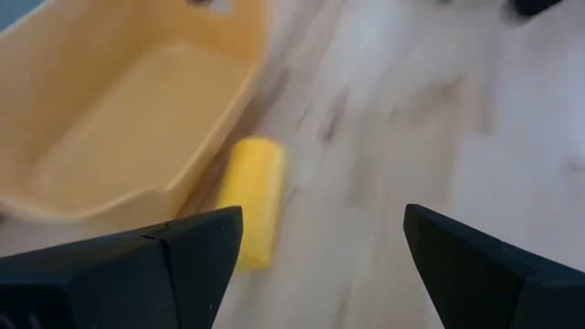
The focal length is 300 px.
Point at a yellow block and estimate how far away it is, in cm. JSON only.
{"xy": [252, 184], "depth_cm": 14.6}
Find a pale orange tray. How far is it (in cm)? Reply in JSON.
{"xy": [129, 72], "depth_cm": 19.6}
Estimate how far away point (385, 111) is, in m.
0.205
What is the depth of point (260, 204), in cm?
14.4
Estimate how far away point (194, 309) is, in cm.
7.2
